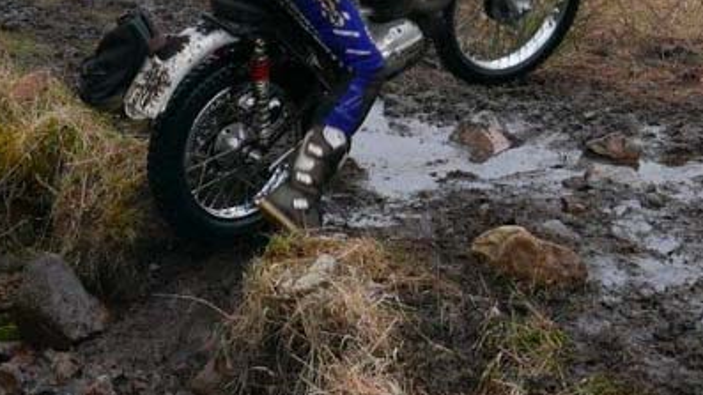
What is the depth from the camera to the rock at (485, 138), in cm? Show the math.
Edge pixels: (462, 119), (495, 157)
Actual size across the view ≈ 25.4 cm
Size in pixels = sqrt((495 - 462)^2 + (157 - 119)^2) = 50 px
Focal length ≈ 1180 px
Depth = focal length * actual size / size in pixels = 1180 * 25.4 / 50 = 599.4 cm
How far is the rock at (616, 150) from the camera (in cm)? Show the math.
Edge pixels: (585, 144), (641, 154)
Actual size across the view ≈ 28.2 cm
Size in pixels = sqrt((641 - 585)^2 + (154 - 144)^2) = 57 px
Depth = focal length * actual size / size in pixels = 1180 * 28.2 / 57 = 583.8 cm
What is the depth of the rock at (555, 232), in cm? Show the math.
Edge pixels: (539, 223), (578, 243)
Actual size across the view ≈ 17.8 cm
Size in pixels = sqrt((578 - 539)^2 + (243 - 223)^2) = 44 px
Depth = focal length * actual size / size in pixels = 1180 * 17.8 / 44 = 477.4 cm
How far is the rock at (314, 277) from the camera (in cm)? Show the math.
Edge pixels: (334, 257), (296, 296)
Actual size across the view ≈ 19.1 cm
Size in pixels = sqrt((334 - 296)^2 + (296 - 257)^2) = 54 px
Depth = focal length * actual size / size in pixels = 1180 * 19.1 / 54 = 417.4 cm
